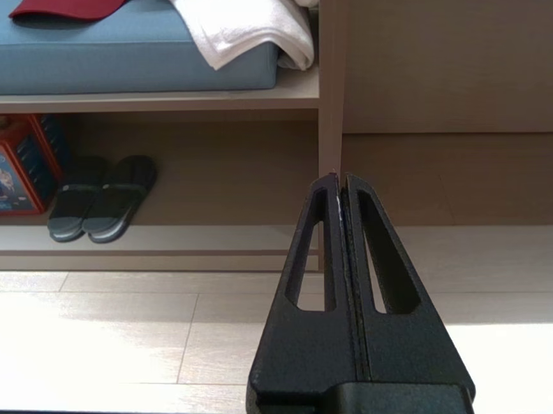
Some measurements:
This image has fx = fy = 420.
Q: Depth estimate for the point at x=502, y=153, please. (in metres) Answer in a sentence.
A: From the look of it, the point at x=502, y=153 is 1.153 meters from the camera.
Q: Along the optical axis, what's the offset from the point at x=489, y=399 to the point at x=280, y=233 in metres? Answer in a sentence.
A: The depth of the point at x=280, y=233 minus the depth of the point at x=489, y=399 comes out to 0.214 meters.
Q: Where along the depth axis is the point at x=120, y=234, counting from the camera in metres? Answer in a sentence.
A: The distance between the lens and the point at x=120, y=234 is 0.943 meters.
Q: Compute the depth of the point at x=391, y=64 in camera coordinates. (in metres) Answer in a sentence.
A: The estimated depth of the point at x=391, y=64 from the camera is 1.113 meters.
Q: Report the depth value at the point at x=509, y=362. (in metres) Answer in a sentence.
A: The range from the camera to the point at x=509, y=362 is 0.742 meters.
Q: depth from camera for the point at x=80, y=211
(in metres) Answer in a sentence.
A: In camera coordinates, the point at x=80, y=211 has a depth of 0.960 meters.
